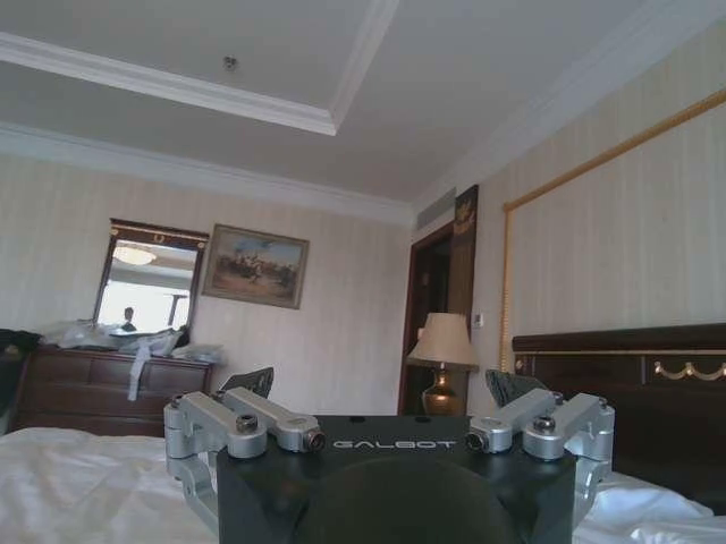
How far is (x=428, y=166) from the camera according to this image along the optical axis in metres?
3.429

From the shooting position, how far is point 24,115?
3.205m

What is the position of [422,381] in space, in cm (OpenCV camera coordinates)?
(55.6, 92.2, 387.9)

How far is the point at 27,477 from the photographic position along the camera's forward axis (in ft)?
3.541

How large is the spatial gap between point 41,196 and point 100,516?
3.374m

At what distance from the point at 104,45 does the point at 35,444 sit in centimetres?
225.5

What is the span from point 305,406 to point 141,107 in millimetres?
2555

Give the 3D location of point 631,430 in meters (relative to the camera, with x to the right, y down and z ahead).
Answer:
(0.984, 0.559, 1.595)

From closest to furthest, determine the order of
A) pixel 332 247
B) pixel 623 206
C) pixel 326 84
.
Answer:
pixel 623 206 → pixel 326 84 → pixel 332 247

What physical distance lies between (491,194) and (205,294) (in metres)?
2.335

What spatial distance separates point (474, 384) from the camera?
107.83 inches

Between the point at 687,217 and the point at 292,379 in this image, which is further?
the point at 292,379

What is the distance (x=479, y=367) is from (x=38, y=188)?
3524 millimetres

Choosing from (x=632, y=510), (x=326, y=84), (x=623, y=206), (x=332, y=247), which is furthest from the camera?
(x=332, y=247)

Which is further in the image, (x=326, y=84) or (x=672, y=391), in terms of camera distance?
(x=326, y=84)

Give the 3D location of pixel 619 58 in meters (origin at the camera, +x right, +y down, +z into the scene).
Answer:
(1.163, -0.972, 1.964)

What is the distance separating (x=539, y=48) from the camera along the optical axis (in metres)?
2.094

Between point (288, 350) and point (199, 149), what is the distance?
70.17 inches

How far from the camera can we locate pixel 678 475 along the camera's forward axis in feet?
4.638

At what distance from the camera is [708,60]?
5.179 ft

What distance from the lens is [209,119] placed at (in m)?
3.034

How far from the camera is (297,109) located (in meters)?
2.995

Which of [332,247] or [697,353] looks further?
[332,247]
